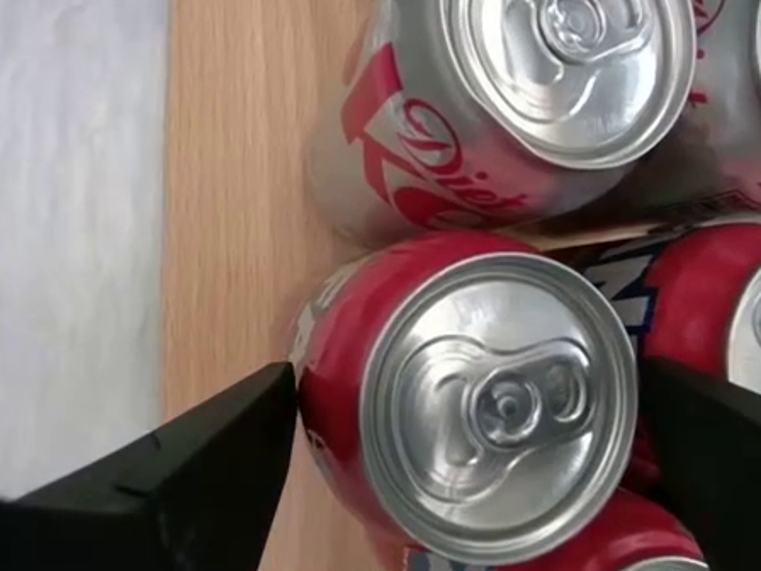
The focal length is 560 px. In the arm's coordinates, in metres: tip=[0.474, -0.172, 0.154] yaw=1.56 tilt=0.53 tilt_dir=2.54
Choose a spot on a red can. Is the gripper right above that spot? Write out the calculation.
Red can: pixel (495, 418)
Where the gripper would land: (471, 395)
Error right in the picture ≈ -0.003 m
Error up in the picture ≈ -0.002 m
Picture right, in the arm's axes = (cos(yaw), sin(yaw)) = (cos(1.56), sin(1.56)) = (0.011, 1.000)
Picture up, in the arm's axes = (-sin(yaw), cos(yaw)) = (-1.000, 0.011)
Move = error right · picture right + error up · picture up = -0.003 · (0.011, 1.000) + (-0.002) · (-1.000, 0.011) = (0.002, -0.003) m
Target = tip + move = (0.474, -0.172) + (0.002, -0.003) = (0.476, -0.175) m
Distance to move = √(0.002² + (-0.003)²) = 0.004 m
Lined up (within 0.02 m)? 0.004 < 0.02, so yes
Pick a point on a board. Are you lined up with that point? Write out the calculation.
Board: pixel (230, 197)
Where the gripper would land: (471, 395)
Error right in the picture ≈ -0.048 m
Error up in the picture ≈ 0.063 m
Picture right, in the arm's axes = (cos(yaw), sin(yaw)) = (cos(1.56), sin(1.56)) = (0.011, 1.000)
Picture up, in the arm's axes = (-sin(yaw), cos(yaw)) = (-1.000, 0.011)
Move = error right · picture right + error up · picture up = -0.048 · (0.011, 1.000) + 0.063 · (-1.000, 0.011) = (-0.064, -0.047) m
Target = tip + move = (0.474, -0.172) + (-0.064, -0.047) = (0.410, -0.219) m
Distance to move = √((-0.064)² + (-0.047)²) = 0.079 m
Lined up (within 0.02 m)? 0.079 ≥ 0.02, so no
